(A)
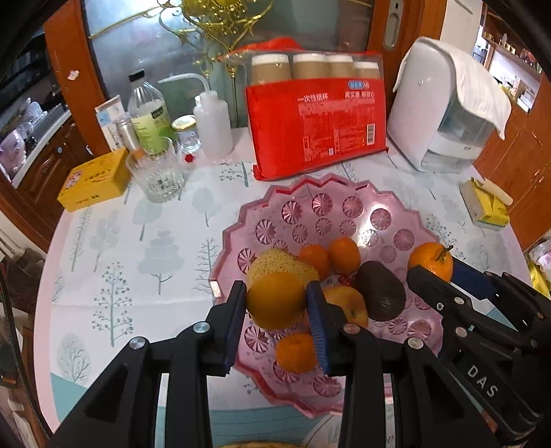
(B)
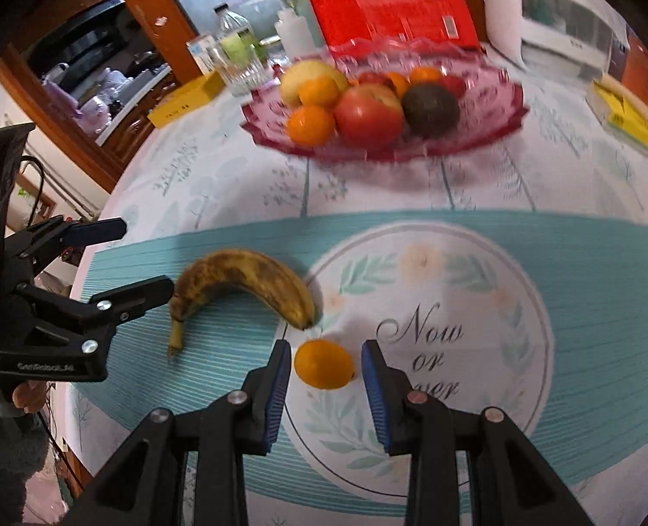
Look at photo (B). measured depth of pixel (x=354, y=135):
207 millimetres
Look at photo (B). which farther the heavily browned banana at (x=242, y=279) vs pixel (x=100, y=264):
pixel (x=100, y=264)
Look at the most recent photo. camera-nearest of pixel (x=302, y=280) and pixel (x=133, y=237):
pixel (x=302, y=280)
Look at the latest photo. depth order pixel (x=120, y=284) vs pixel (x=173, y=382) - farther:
pixel (x=120, y=284)
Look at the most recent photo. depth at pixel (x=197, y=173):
319 millimetres
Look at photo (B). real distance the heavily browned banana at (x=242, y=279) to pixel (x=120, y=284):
232 millimetres
